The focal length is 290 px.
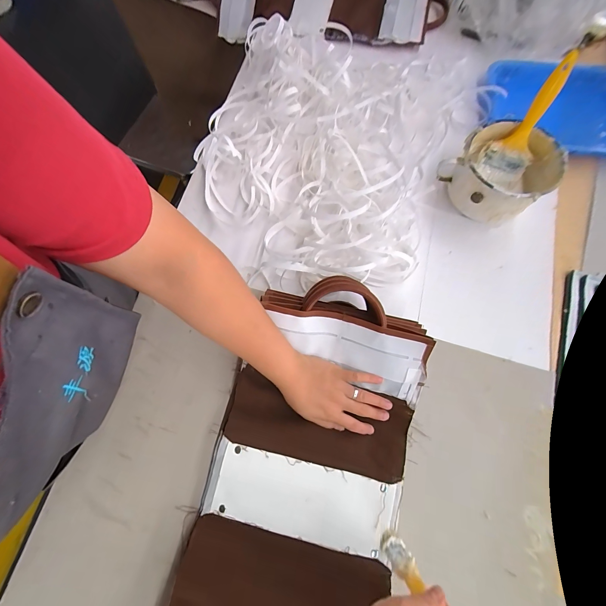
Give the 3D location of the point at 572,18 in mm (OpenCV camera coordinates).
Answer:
(460, -486, 490)

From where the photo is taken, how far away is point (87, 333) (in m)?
0.200

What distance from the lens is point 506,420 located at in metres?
0.422

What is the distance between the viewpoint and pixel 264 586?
0.333m

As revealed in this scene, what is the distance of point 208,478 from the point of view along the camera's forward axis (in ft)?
1.277

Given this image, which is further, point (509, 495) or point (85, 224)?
point (509, 495)

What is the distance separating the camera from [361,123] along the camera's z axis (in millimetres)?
511

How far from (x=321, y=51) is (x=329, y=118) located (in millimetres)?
200

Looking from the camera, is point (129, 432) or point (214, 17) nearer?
point (129, 432)

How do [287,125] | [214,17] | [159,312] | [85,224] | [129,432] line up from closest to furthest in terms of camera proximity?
[85,224], [129,432], [159,312], [287,125], [214,17]

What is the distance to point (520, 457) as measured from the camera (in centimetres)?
40.6

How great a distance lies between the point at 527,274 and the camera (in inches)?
18.65

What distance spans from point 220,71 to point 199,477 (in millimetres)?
1034

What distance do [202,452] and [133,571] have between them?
0.161m

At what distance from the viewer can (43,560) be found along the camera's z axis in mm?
369

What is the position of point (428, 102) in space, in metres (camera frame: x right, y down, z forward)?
(0.244, -0.391, 0.560)

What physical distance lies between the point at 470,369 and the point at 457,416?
0.237 feet

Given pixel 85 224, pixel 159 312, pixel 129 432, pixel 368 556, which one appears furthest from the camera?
pixel 159 312

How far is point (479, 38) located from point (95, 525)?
108.5 cm

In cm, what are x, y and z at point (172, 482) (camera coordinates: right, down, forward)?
(-18.2, 25.0, 40.0)

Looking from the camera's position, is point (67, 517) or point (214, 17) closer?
point (67, 517)

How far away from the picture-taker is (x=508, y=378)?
433 millimetres

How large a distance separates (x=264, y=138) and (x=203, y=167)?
127 mm
